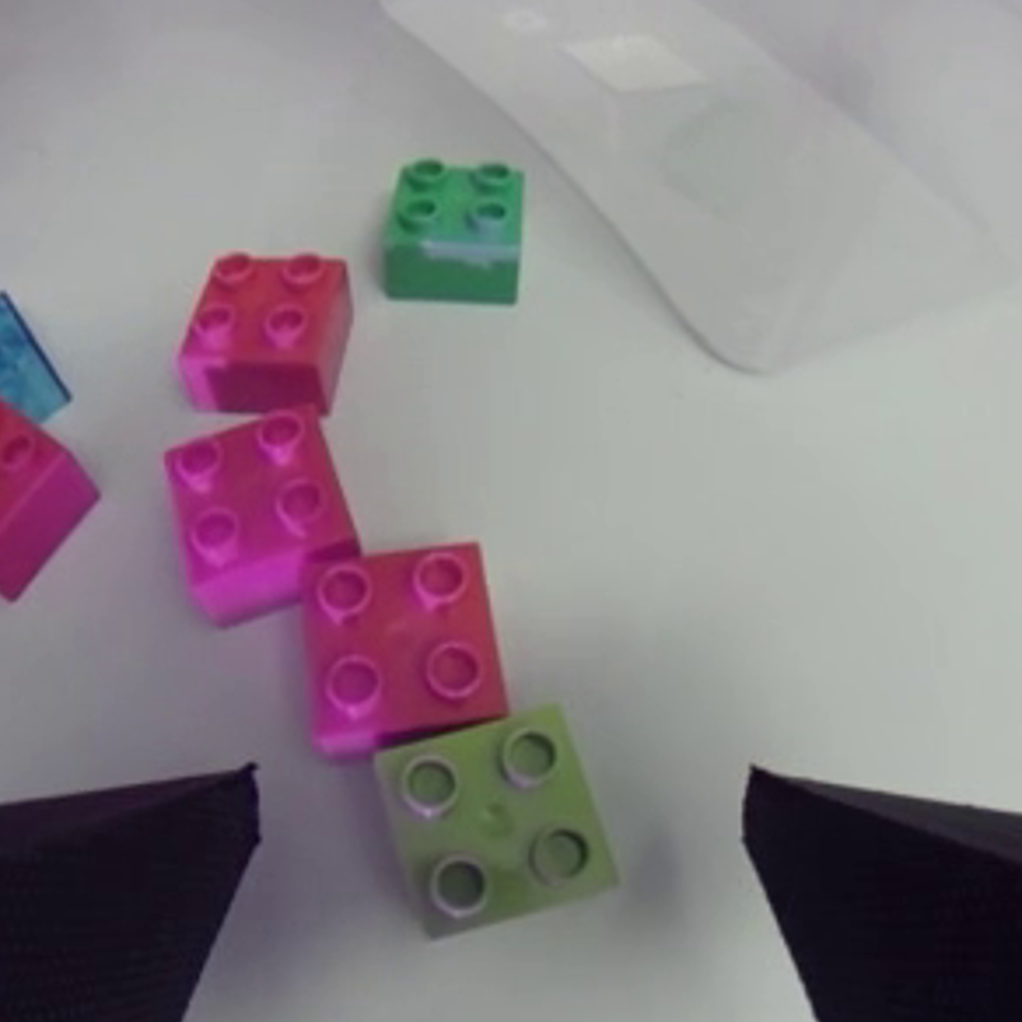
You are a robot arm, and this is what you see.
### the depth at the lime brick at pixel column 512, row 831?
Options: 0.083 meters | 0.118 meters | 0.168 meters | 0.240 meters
0.118 meters

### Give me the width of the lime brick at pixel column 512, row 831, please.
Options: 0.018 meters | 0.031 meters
0.031 meters

